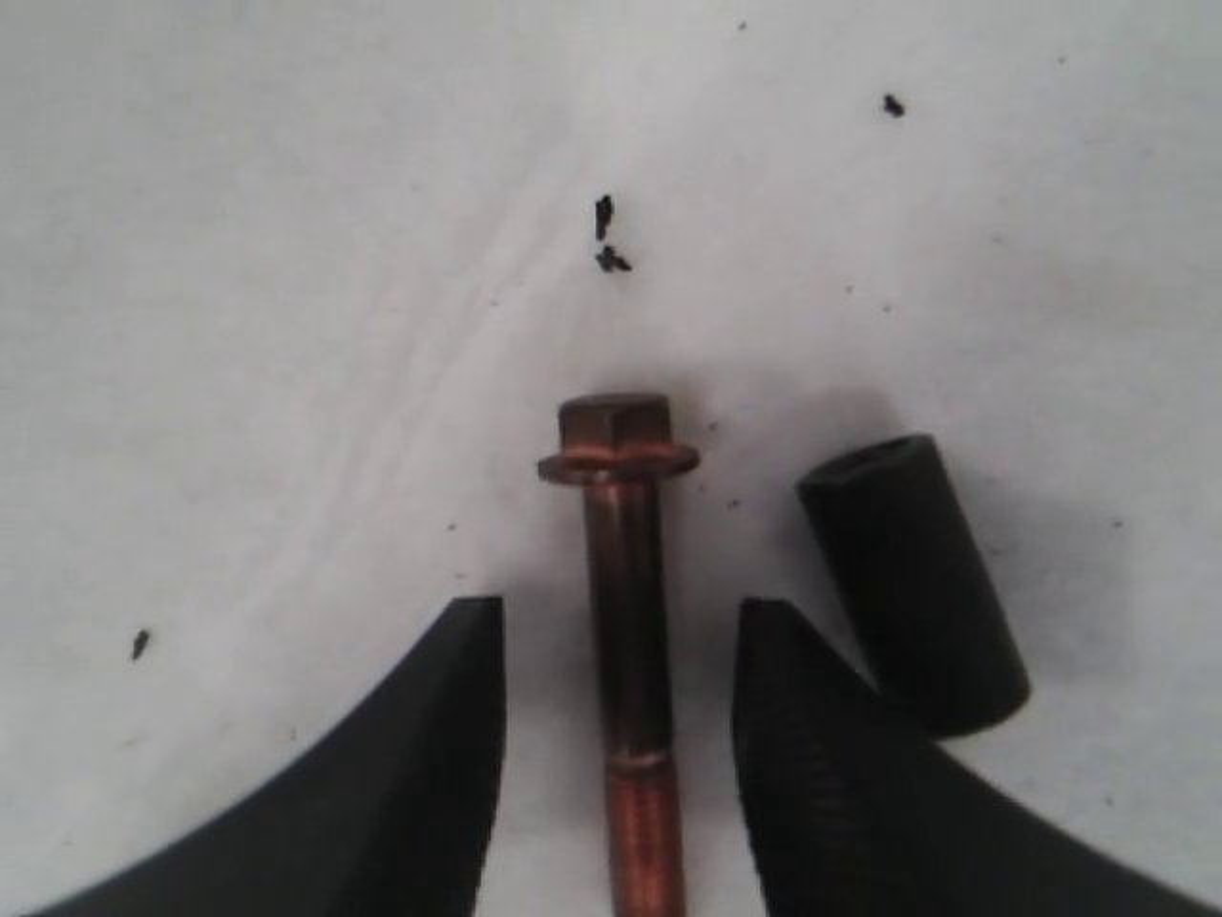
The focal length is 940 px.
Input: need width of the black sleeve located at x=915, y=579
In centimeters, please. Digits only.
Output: 1.8
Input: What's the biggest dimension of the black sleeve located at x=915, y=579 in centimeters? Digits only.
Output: 3.6
